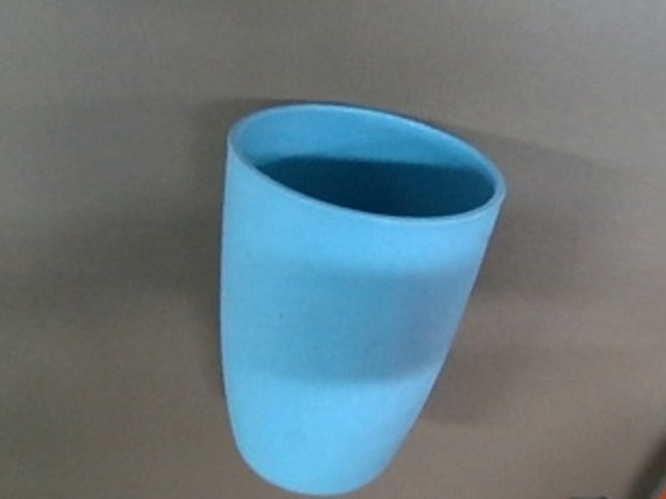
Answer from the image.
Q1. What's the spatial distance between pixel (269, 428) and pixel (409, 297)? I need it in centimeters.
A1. Around 6.4 cm

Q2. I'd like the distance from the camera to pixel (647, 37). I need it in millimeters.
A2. Around 246 mm

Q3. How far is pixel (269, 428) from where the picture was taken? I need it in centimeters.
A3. Around 25.2 cm

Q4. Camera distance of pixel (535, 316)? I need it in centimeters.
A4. Around 28.7 cm

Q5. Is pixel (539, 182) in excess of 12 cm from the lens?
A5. Yes

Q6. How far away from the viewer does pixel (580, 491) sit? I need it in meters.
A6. Around 0.314 m

